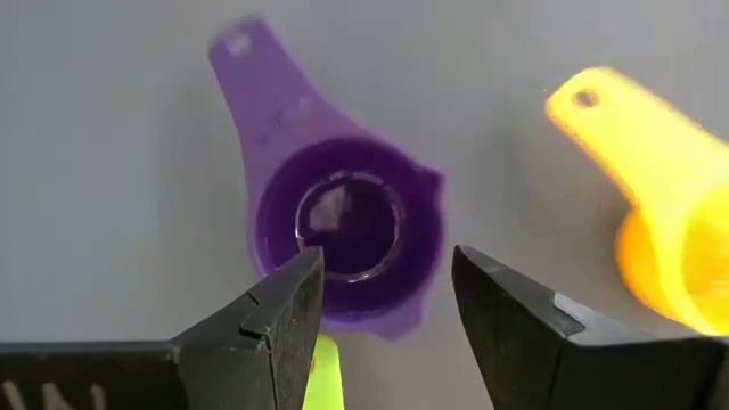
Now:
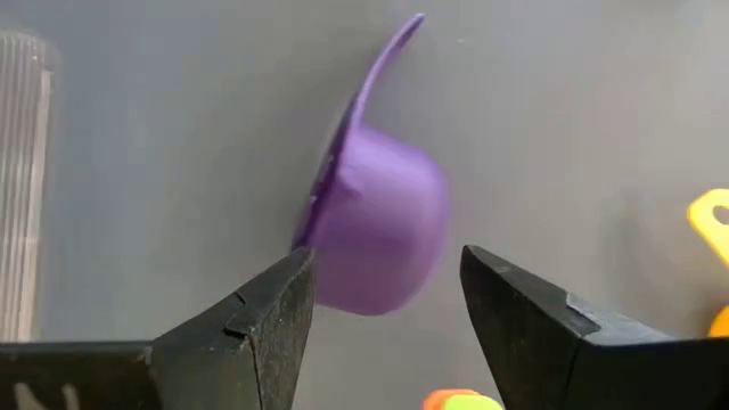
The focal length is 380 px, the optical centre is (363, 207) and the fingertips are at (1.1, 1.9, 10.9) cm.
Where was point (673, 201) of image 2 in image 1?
[533, 99]
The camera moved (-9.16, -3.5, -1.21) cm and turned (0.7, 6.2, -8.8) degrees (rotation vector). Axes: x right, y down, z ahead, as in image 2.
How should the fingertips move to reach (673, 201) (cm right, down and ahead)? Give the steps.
Match in image 1: (533, 99)
Lens distortion: small
Without the rotation = (533, 99) rotated by (-0.7, -6.2, 8.8) degrees = (499, 131)
Disparity in x = 499 − 673 = -174 px
Pixels from centre = 499 − 363 = 136 px
Depth = (focal length × move right − pixels from centre × move ahead) ÷ disparity = (380 × (-9.16) − 136 × (-1.21)) ÷ (-174) = (-3480.8 − (-164.56)) ÷ (-174) = -3316.24 ÷ (-174) = 19.1 cm
Right of the camera ≈ 15.8 cm
Down from the camera ≈ -0.3 cm
From the fingertips = (right, down, depth) − fingertips = (15.8, -0.3, 19.1) − (1.1, 1.9, 10.9) = (14.7, -2.2, 8.2) cm
Is that point where the fingertips would close? no
